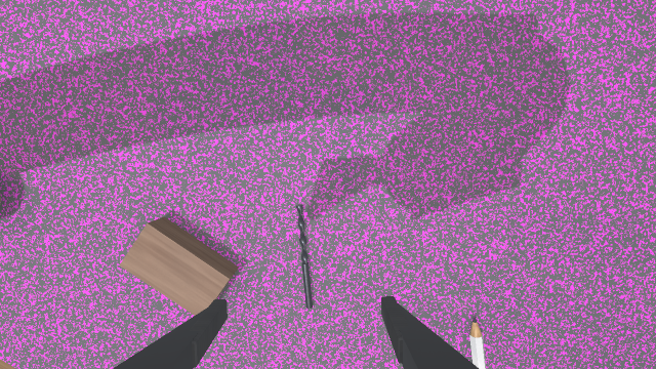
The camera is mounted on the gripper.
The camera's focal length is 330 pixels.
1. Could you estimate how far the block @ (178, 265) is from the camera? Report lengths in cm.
Around 20.7 centimeters
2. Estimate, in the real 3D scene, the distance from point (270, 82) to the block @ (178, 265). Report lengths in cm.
Around 13.0 centimeters
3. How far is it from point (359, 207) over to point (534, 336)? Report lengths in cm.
Around 15.3 centimeters
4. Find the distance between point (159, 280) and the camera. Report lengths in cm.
Around 20.8 centimeters
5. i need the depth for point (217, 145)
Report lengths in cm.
Around 22.0 centimeters
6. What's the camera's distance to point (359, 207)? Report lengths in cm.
Around 22.3 centimeters
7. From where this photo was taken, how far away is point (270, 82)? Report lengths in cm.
Around 21.6 centimeters
